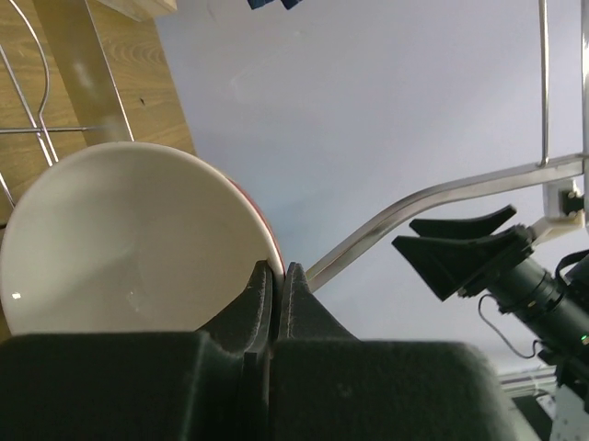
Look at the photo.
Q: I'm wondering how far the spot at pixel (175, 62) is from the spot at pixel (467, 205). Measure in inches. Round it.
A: The distance is about 21 inches.
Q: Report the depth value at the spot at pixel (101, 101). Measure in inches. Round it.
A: 9 inches or so.
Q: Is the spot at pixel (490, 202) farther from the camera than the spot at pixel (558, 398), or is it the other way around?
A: My answer is the spot at pixel (490, 202).
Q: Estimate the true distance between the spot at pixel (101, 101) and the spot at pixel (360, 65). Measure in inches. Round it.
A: Looks like 17 inches.
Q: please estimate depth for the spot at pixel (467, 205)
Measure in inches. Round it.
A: I'd estimate 25 inches.
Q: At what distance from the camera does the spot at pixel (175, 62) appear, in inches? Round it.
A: It's about 21 inches away.
